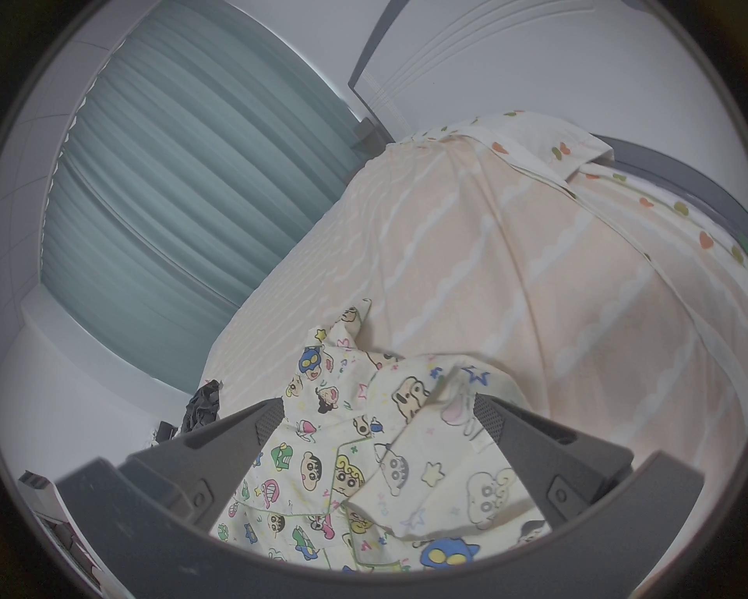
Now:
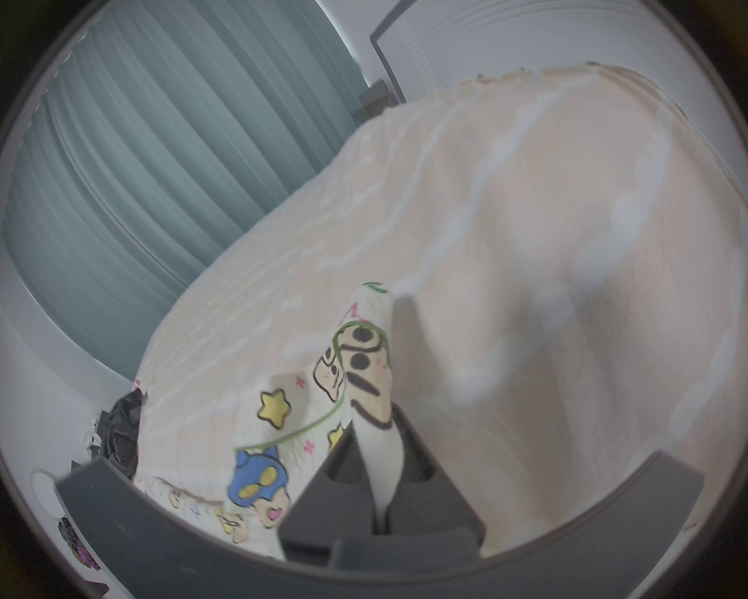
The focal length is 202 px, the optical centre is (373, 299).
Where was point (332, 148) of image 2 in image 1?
[340, 178]
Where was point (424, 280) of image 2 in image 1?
[368, 281]
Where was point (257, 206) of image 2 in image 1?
[286, 234]
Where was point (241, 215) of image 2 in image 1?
[271, 241]
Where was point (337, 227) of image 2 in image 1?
[341, 259]
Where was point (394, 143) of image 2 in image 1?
[363, 210]
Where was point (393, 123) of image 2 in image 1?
[363, 192]
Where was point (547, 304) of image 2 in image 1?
[387, 284]
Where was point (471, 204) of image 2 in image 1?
[378, 252]
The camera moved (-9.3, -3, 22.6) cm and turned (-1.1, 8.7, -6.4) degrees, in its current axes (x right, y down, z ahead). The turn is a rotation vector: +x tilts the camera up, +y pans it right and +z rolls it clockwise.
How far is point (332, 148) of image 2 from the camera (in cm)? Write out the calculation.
Same point in image 1: (340, 178)
Lens distortion: too large to triangulate
Estimated depth ~ 103.4 cm
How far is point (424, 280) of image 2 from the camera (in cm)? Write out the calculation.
Same point in image 1: (368, 281)
Lens distortion: small
Corrected for the turn = (368, 281) rotated by (1.1, -8.7, 6.4) degrees = (339, 275)
Parallax in x = 339 - 424 = -85 px
Pixels from centre = 339 - 373 = -34 px
Depth = (focal length * move right - pixels from centre * move ahead) / parallax = (202 * (-9.3) - (-34) * 22.6) / (-85) = (-1878.6 - (-768.4)) / (-85) = -1110.2 / (-85) = 13.1 cm
